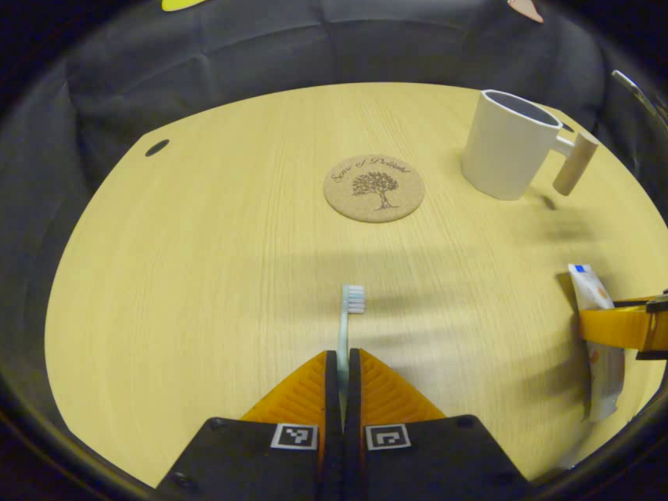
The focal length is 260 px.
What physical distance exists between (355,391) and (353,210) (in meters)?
0.161

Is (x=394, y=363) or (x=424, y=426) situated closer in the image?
(x=424, y=426)

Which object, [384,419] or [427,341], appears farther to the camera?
[427,341]

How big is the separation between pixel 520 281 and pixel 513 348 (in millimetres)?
63

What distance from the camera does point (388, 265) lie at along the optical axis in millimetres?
183

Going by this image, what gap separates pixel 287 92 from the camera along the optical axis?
16.12 inches

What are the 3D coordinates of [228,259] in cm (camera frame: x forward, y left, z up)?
(20.2, 9.1, -0.8)

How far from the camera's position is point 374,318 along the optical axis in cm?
16.2

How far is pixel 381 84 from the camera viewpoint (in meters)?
0.396

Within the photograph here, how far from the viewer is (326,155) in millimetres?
263

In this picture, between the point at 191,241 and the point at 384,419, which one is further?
the point at 191,241

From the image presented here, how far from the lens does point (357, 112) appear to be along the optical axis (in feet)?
1.047

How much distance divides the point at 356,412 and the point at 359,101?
442mm

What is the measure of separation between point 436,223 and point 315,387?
170 millimetres

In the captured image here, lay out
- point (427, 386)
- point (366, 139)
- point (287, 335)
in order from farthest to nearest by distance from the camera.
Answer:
point (366, 139) → point (287, 335) → point (427, 386)

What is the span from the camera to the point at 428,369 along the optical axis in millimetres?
137

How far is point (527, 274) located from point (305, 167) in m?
0.245

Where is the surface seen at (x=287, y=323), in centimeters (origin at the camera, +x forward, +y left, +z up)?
(16.6, 3.3, -5.8)

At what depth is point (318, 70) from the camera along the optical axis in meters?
0.478

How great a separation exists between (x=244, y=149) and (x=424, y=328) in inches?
12.24

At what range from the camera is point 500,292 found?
0.520 feet

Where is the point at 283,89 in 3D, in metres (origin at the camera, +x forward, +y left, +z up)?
(0.527, 0.137, 0.485)

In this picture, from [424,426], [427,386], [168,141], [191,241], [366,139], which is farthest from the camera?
[168,141]
